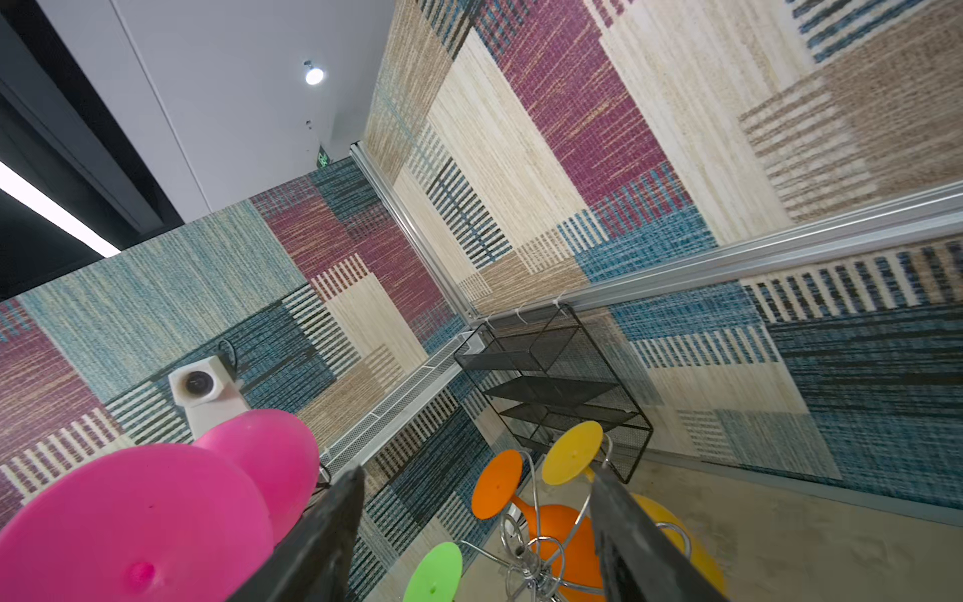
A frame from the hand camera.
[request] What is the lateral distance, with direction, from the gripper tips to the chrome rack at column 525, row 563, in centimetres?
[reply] right 4.2 cm
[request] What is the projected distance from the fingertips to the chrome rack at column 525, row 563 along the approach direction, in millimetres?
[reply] 91 mm
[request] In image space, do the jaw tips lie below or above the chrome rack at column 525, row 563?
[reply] above
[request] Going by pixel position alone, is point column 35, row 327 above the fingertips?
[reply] yes
